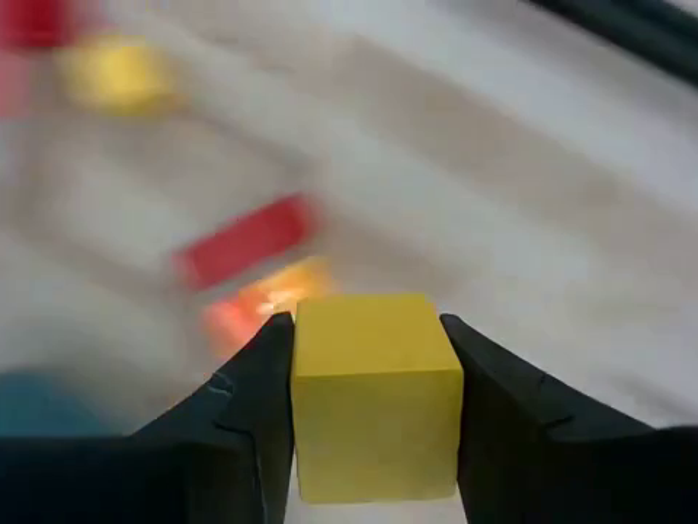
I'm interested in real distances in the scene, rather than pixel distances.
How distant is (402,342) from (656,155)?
229mm

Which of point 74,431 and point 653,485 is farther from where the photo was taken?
point 74,431

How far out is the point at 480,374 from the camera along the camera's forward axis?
7.8 cm

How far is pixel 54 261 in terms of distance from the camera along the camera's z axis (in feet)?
0.89

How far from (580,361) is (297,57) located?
0.23 m

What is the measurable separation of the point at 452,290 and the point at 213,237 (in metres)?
0.13

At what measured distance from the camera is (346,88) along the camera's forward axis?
256 mm

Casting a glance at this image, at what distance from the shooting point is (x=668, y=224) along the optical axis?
251 millimetres

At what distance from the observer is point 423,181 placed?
257 millimetres

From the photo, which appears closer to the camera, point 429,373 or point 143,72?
point 429,373

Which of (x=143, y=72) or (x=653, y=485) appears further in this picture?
(x=143, y=72)

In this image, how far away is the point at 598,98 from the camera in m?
0.25

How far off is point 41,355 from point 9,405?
0.118 ft

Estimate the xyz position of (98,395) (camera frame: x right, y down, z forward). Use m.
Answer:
(-0.150, 0.079, 0.274)

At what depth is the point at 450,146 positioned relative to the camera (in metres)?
0.26

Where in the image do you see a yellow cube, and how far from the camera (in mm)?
(375, 395), 81 mm

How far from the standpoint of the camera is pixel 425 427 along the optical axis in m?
0.08

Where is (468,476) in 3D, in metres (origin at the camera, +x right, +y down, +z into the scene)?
(0.021, 0.038, 0.084)
